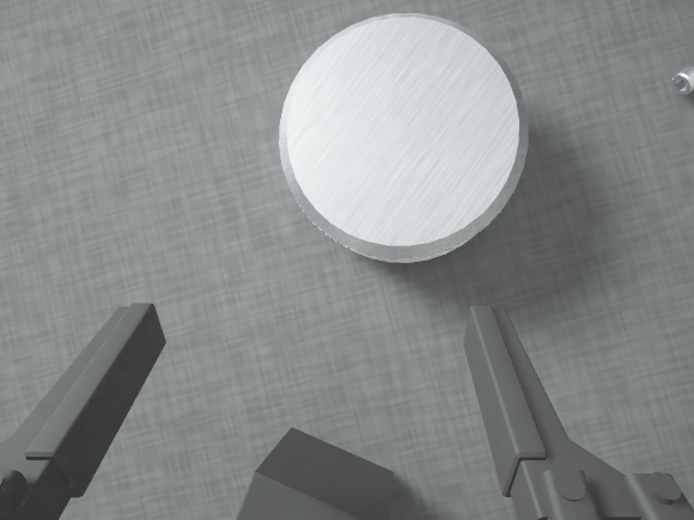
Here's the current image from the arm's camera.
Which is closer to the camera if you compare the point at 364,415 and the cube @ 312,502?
Pretty sure it's the cube @ 312,502.
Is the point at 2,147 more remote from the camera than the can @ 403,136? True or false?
true
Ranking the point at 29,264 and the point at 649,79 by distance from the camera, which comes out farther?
The point at 29,264 is the more distant one.
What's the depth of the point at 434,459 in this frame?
Roughly 0.173 meters.
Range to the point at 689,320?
Around 0.162 meters.
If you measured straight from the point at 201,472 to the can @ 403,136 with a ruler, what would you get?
About 0.156 meters apart.
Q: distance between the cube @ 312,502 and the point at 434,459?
~0.060 meters
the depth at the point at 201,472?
The point at 201,472 sits about 0.186 meters away.
